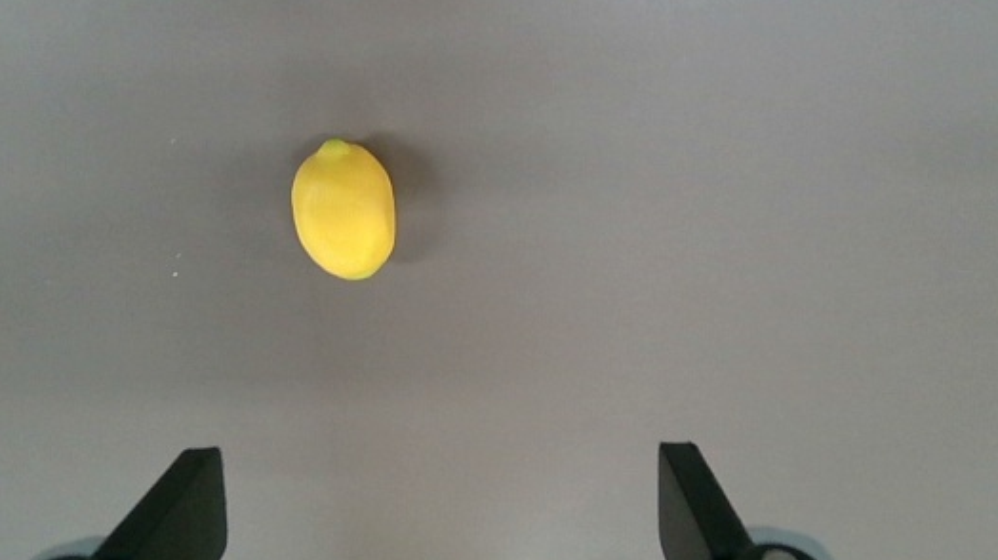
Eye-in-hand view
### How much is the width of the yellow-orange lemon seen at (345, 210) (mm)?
64

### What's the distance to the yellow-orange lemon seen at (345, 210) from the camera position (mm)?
438

